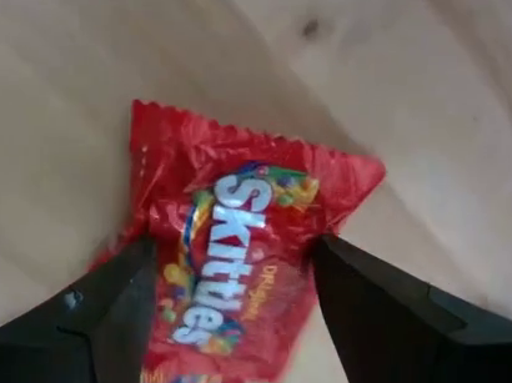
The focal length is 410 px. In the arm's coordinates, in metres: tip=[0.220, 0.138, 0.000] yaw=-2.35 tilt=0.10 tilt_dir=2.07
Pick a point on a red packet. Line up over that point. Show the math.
Red packet: at (232, 266)
Spot straight below the gripper: (246, 256)
Gap right in the picture ~ -0.004 m
Gap up in the picture ~ -0.002 m
Picture right, in the arm's axes = (cos(yaw), sin(yaw)) = (cos(-2.35), sin(-2.35)) = (-0.703, -0.711)
Picture up, in the arm's axes = (-sin(yaw), cos(yaw)) = (0.711, -0.703)
Move = gap right * picture right + gap up * picture up = -0.004 * (-0.703, -0.711) + (-0.002) * (0.711, -0.703) = (0.001, 0.004) m
Goal = tip + move = (0.220, 0.138) + (0.001, 0.004) = (0.221, 0.142) m
Length of the move = sqrt(0.001**2 + 0.004**2) = 0.004 m
Already lined up (within 0.02 m)? 0.004 < 0.02, so yes
